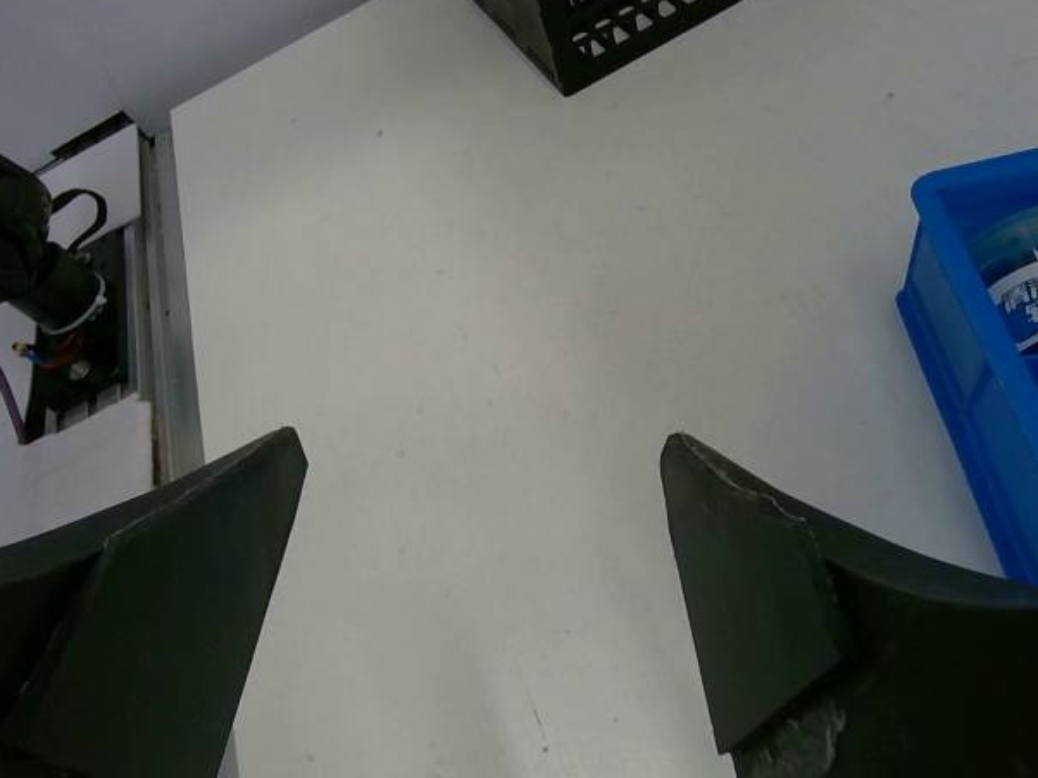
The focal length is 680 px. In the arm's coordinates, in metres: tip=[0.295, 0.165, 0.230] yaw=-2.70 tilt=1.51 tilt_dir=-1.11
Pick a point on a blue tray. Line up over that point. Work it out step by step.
Blue tray: pixel (997, 397)
Spot straight below the gripper: (620, 663)
Error right in the image ≈ 0.169 m
Error up in the image ≈ 0.077 m
Image right, in the arm's axes = (cos(yaw), sin(yaw)) = (cos(-2.70), sin(-2.70)) = (-0.904, -0.427)
Image up, in the arm's axes = (-sin(yaw), cos(yaw)) = (0.427, -0.904)
Move = error right × image right + error up × image up = 0.169 × (-0.904, -0.427) + 0.077 × (0.427, -0.904) = (-0.120, -0.142) m
New position = tip + move = (0.295, 0.165) + (-0.120, -0.142) = (0.175, 0.023) m
Distance to move = √((-0.120)² + (-0.142)²) = 0.186 m
Lined up already (within 0.02 m)? 0.186 ≥ 0.02, so no
